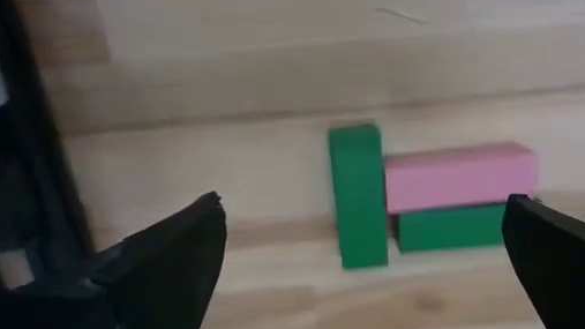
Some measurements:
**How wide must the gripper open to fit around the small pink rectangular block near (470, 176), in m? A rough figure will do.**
0.03

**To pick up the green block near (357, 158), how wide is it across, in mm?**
24

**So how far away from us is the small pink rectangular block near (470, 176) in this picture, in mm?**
180

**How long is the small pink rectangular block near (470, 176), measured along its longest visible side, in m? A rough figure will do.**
0.07

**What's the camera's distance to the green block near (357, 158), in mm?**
177

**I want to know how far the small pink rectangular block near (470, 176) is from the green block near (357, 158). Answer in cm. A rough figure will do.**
6

